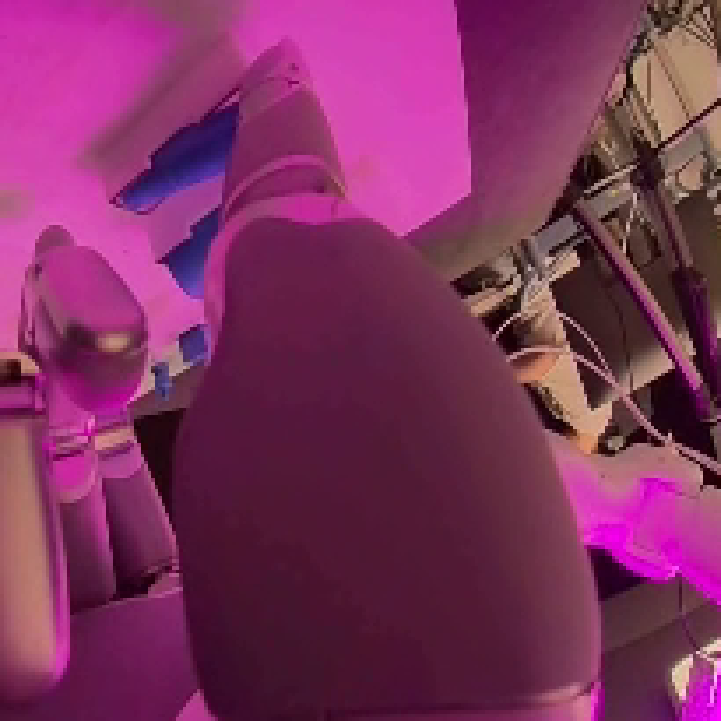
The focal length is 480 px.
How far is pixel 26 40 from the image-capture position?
0.076 m

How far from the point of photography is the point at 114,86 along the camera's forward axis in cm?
10.5

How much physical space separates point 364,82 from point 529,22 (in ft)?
0.306

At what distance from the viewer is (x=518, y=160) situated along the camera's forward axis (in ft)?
1.225

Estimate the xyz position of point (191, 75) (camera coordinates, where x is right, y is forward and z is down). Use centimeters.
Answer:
(-4.5, 11.8, -6.6)

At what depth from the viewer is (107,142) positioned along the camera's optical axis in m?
0.121

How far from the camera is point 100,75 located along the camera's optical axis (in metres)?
0.099

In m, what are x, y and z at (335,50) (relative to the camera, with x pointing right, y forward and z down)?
(-0.004, 0.146, -0.082)

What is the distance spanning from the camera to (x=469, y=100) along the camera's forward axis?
9.26 inches

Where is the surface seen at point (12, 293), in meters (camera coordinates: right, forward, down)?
(-0.145, 0.160, -0.022)

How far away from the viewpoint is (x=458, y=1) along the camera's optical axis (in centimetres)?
16.0

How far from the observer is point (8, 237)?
0.129 metres

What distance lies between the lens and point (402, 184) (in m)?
0.283

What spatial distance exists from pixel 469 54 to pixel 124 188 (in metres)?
0.155
